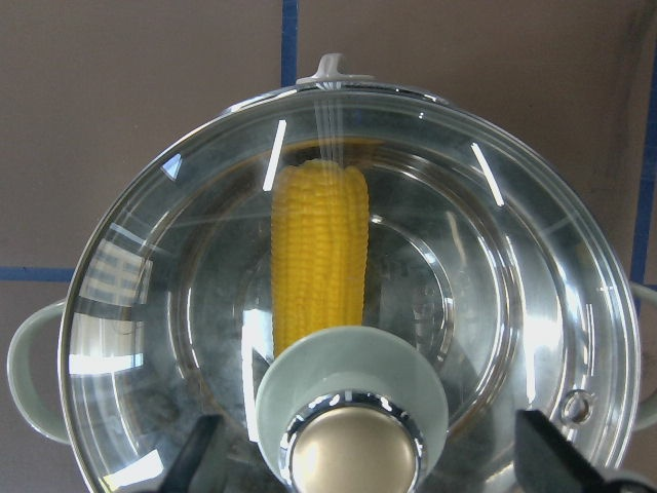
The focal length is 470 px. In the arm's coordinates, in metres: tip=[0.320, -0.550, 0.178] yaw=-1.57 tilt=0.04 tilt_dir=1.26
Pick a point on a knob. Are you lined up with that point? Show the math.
Knob: at (354, 452)
Spot straight below the gripper: (366, 421)
Gap right in the picture ≈ -0.004 m
Gap up in the picture ≈ -0.001 m
Picture right, in the arm's axes = (cos(yaw), sin(yaw)) = (cos(-1.57), sin(-1.57)) = (0.001, -1.000)
Picture up, in the arm's axes = (-sin(yaw), cos(yaw)) = (1.000, 0.001)
Move = gap right * picture right + gap up * picture up = -0.004 * (0.001, -1.000) + (-0.001) * (1.000, 0.001) = (-0.001, 0.004) m
Target = tip + move = (0.320, -0.550) + (-0.001, 0.004) = (0.319, -0.546) m
Distance to move = sqrt((-0.001)^2 + 0.004^2) = 0.004 m
Lined up (within 0.02 m)? 0.004 < 0.02, so yes
